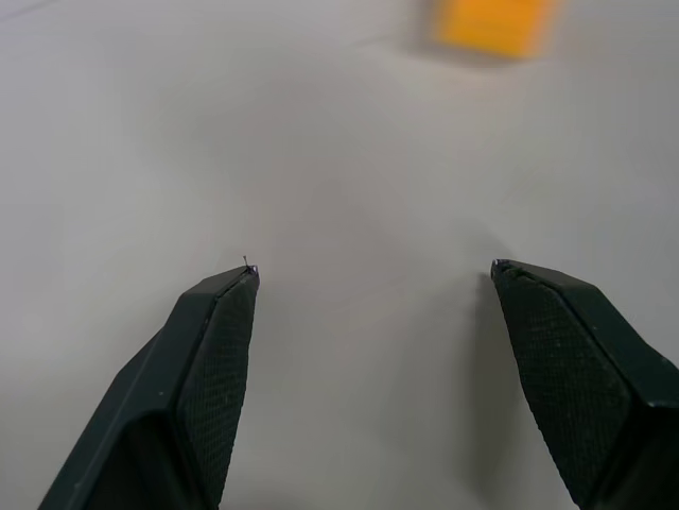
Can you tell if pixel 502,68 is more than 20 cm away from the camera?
no
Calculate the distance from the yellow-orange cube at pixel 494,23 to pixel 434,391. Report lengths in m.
0.104 m
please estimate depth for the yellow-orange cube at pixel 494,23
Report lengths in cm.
12.0 cm
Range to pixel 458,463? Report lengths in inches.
3.4 in
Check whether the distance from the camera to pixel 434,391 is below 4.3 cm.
no
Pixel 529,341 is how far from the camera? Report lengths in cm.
8.2 cm
